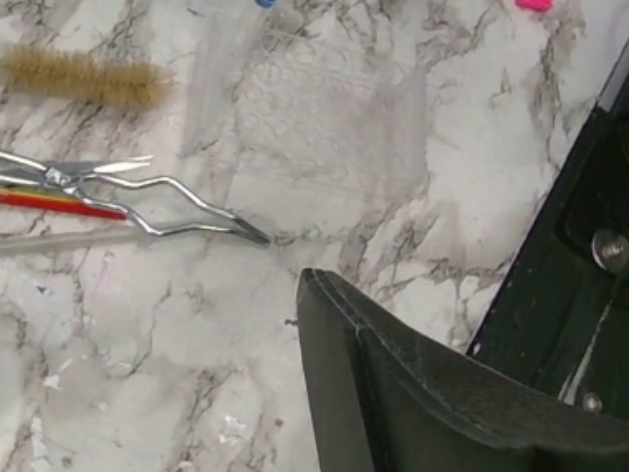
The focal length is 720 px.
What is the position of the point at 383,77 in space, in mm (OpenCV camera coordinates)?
(42, -102, 468)

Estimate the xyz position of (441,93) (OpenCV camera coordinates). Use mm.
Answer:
(80, -93, 483)

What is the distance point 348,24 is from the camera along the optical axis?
0.471 meters

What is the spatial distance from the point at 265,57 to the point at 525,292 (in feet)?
0.696

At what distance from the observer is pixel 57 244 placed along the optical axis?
35.5 cm

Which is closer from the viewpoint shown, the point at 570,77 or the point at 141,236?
the point at 141,236

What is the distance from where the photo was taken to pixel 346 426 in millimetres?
114

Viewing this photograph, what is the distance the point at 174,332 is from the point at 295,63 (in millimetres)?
184

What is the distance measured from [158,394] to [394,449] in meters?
0.286

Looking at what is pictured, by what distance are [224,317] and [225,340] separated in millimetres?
12

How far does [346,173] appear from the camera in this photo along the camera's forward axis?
1.436ft

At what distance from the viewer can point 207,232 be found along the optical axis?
0.393 meters

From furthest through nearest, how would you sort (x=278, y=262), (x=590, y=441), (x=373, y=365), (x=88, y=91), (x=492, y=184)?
1. (x=492, y=184)
2. (x=278, y=262)
3. (x=88, y=91)
4. (x=373, y=365)
5. (x=590, y=441)

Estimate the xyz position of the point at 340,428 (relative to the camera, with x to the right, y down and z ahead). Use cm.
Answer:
(0.3, 3.0, 11.9)

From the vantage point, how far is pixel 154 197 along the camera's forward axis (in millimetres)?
385

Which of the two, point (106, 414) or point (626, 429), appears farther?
point (106, 414)

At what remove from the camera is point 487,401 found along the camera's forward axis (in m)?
0.086

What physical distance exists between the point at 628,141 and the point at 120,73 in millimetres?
336

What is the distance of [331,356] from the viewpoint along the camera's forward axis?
0.401 feet

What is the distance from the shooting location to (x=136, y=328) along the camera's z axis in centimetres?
36.3

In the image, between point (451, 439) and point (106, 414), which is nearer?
point (451, 439)

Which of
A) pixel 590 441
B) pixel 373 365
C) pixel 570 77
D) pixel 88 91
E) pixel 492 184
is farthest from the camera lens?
pixel 570 77

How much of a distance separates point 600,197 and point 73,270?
1.110 ft
